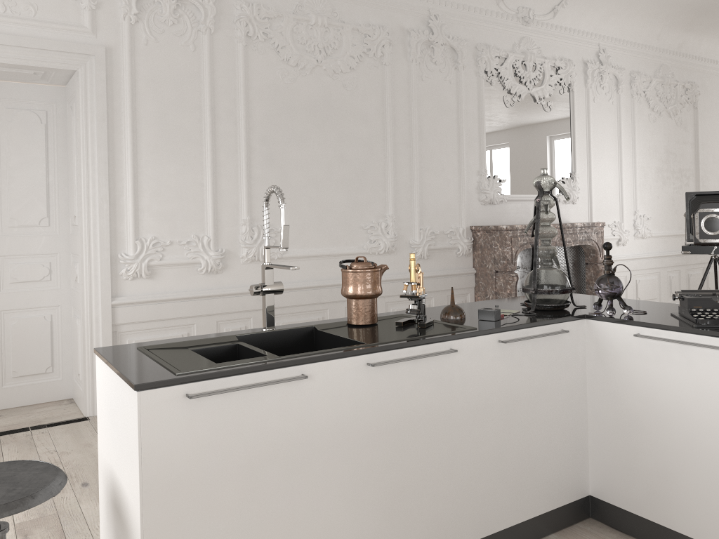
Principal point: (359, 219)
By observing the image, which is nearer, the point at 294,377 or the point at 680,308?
the point at 294,377

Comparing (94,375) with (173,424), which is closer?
(173,424)

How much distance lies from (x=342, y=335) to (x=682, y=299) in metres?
1.39

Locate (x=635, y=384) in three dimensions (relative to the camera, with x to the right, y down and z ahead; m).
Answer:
(1.11, 0.66, 2.50)

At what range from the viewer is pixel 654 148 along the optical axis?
7.98 meters

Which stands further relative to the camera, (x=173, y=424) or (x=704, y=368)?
(x=704, y=368)

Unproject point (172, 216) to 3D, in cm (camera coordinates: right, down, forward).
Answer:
(-140, -3, 466)

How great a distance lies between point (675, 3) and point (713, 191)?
2722 millimetres

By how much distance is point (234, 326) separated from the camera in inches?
193

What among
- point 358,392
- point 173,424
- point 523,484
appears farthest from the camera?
point 523,484

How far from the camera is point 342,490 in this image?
2028 millimetres

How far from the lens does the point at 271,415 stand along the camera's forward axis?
1.90 m

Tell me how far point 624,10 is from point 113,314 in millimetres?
6522

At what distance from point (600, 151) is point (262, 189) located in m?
4.39

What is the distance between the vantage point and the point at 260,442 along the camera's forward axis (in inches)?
73.8

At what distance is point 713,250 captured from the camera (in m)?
5.60

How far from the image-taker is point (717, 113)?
8.82 meters

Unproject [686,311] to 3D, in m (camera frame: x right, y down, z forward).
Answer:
(1.30, 0.36, 2.47)

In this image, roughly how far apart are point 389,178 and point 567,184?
2471 millimetres

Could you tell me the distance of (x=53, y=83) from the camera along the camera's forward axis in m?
4.73

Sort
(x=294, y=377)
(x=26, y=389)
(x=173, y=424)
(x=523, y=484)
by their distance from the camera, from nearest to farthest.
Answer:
(x=173, y=424), (x=294, y=377), (x=523, y=484), (x=26, y=389)

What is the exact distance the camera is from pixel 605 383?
261 cm

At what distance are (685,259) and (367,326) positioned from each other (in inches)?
283
